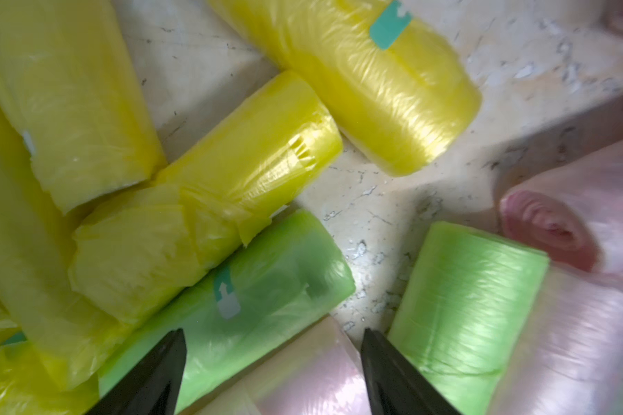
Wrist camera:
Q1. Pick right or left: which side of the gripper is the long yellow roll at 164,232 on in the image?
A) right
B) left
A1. B

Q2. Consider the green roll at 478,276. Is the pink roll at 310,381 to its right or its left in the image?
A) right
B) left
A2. B

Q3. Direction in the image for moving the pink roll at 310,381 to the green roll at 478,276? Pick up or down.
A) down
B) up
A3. B

